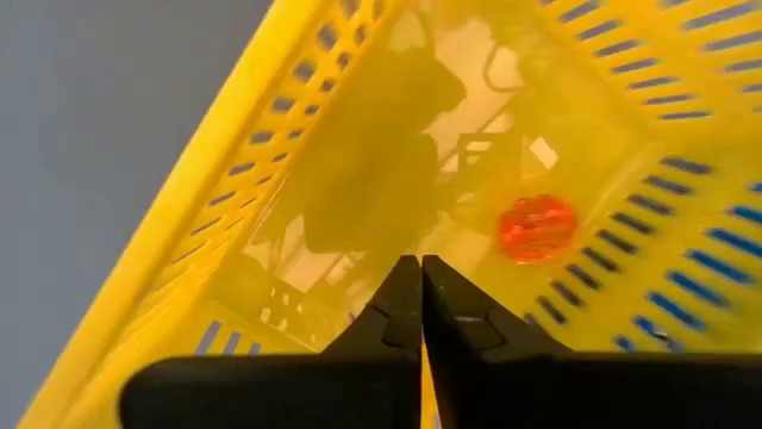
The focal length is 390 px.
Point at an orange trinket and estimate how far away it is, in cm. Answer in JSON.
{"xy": [537, 229], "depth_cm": 11.9}
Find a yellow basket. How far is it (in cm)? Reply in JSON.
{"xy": [356, 155], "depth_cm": 11.1}
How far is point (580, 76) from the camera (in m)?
0.110
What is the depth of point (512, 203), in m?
0.119
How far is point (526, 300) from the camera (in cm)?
12.5
